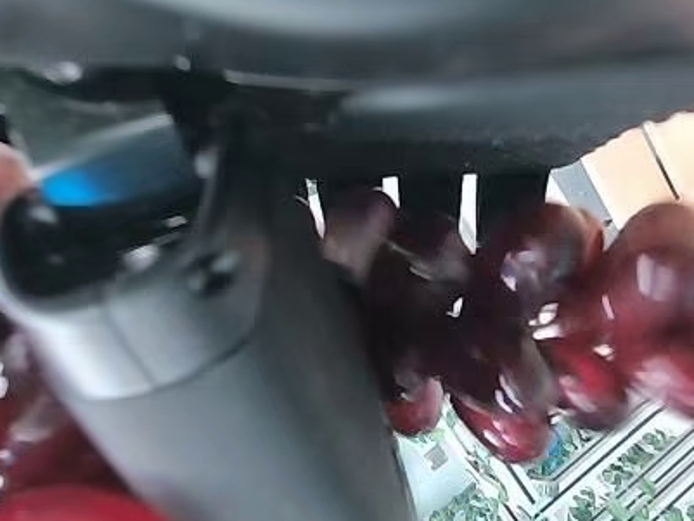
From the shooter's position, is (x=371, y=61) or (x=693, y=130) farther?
(x=693, y=130)

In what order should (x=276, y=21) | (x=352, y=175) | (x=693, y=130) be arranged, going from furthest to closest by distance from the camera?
1. (x=693, y=130)
2. (x=352, y=175)
3. (x=276, y=21)

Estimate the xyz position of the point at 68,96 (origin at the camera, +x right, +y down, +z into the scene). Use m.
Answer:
(-0.030, -0.017, 0.060)

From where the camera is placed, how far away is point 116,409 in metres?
0.065

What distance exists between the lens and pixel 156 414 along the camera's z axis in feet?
0.210

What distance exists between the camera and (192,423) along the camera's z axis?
2.53 inches

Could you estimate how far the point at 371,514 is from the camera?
79 millimetres

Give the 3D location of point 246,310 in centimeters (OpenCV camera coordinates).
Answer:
(-1.2, 0.6, 6.1)

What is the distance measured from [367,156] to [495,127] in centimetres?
1.9

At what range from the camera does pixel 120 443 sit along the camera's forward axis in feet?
0.231

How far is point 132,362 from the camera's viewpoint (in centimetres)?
6.0

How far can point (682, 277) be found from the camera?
0.104m

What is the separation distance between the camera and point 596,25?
5.4 centimetres

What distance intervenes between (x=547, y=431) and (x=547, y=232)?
0.042m

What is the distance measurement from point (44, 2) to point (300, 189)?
0.031m

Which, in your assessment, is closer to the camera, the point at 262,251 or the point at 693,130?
the point at 262,251

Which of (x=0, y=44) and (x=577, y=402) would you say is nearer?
(x=0, y=44)

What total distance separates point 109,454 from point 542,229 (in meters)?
0.090

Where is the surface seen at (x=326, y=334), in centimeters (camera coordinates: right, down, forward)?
(-0.3, 1.1, 7.3)

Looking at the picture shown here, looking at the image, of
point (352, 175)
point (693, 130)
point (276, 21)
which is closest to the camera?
point (276, 21)

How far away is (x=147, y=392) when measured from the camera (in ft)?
0.204

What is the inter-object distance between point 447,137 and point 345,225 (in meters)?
0.040

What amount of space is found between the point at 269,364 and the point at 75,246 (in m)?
0.026
